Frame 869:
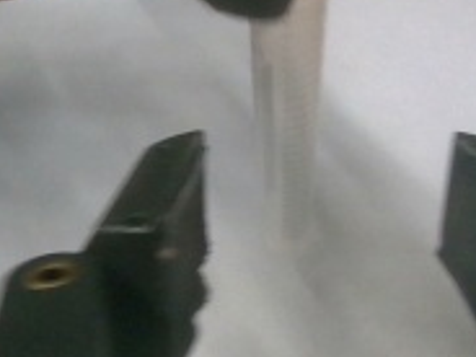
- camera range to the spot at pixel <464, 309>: 21.7 centimeters
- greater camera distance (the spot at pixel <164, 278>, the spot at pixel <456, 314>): the spot at pixel <456, 314>
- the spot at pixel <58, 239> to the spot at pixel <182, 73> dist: 11.5 centimeters
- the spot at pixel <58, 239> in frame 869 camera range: 25.4 centimeters
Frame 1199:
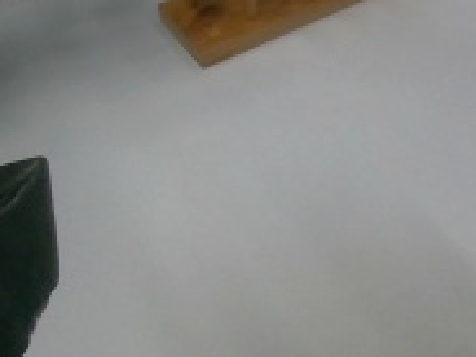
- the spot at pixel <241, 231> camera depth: 27.8 centimeters
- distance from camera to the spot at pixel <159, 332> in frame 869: 8.2 centimeters
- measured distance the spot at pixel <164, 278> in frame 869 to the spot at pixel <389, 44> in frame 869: 26.9 centimeters
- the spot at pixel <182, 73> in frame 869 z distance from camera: 31.5 centimeters
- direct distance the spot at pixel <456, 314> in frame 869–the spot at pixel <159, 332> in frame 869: 16.7 centimeters
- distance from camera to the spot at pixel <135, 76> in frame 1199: 36.5 centimeters
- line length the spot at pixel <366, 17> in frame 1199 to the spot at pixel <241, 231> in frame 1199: 19.3 centimeters
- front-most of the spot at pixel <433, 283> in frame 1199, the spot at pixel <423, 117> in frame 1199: the spot at pixel <433, 283> in frame 1199
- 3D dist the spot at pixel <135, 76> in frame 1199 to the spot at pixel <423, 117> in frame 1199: 18.1 centimeters
